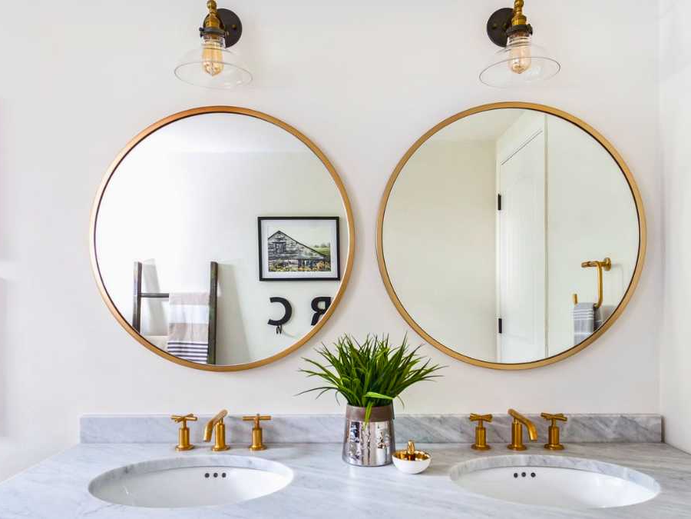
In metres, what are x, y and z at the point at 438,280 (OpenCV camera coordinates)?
(0.27, 0.06, 1.69)

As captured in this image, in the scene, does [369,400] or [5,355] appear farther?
[5,355]

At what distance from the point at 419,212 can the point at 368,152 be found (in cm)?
23

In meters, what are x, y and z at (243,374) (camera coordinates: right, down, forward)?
(-0.30, 0.34, 1.72)

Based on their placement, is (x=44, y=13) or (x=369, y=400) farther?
(x=44, y=13)

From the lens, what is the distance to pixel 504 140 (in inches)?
66.8

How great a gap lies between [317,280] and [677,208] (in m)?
1.04

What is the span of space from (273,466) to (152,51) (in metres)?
1.24

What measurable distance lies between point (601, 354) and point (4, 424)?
178cm

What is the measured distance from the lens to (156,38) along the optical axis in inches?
68.9

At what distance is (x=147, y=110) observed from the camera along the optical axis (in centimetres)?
175

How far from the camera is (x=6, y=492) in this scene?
1336 millimetres

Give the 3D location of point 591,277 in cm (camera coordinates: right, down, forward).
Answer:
(72, 5, 167)

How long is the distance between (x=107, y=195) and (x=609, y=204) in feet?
4.81

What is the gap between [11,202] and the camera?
5.76ft

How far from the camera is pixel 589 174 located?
5.53ft

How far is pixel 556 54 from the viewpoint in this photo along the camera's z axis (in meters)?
1.71

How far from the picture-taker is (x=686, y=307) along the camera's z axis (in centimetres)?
156

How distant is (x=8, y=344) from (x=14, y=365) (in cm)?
7

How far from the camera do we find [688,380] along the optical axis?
1.54m
